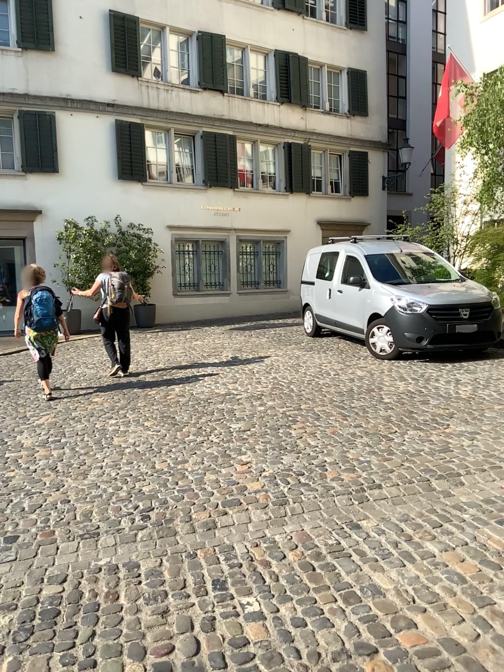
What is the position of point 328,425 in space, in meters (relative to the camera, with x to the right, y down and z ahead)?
(0.66, 0.80, 4.91)

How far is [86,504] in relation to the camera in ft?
11.9

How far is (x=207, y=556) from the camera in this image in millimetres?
2881

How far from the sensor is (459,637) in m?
2.14

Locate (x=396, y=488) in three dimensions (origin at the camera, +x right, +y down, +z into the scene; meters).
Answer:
(0.92, 0.99, 3.59)

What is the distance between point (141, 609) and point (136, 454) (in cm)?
210

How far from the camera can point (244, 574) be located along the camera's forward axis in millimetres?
2680

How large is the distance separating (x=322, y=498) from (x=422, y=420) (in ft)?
5.93

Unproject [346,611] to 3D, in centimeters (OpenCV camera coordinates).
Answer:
(39, 116, 234)

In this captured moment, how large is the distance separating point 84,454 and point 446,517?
9.35 feet

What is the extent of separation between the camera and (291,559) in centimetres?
279

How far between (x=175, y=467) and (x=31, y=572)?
4.78 ft

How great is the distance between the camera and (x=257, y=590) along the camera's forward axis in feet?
8.34

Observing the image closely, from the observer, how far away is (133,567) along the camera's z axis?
2.82 metres

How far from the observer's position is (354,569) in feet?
8.71

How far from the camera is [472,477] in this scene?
3715 millimetres
